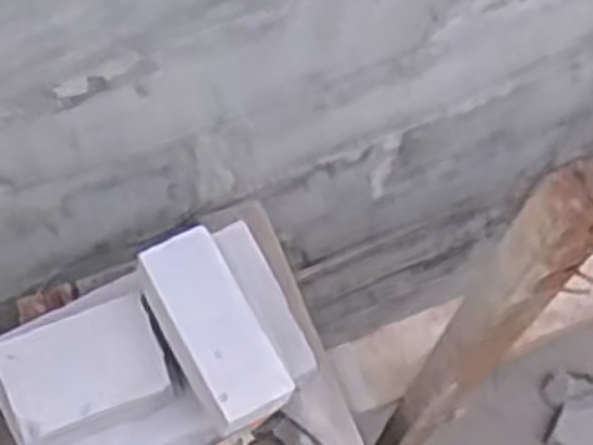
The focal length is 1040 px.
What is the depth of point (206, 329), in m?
1.024
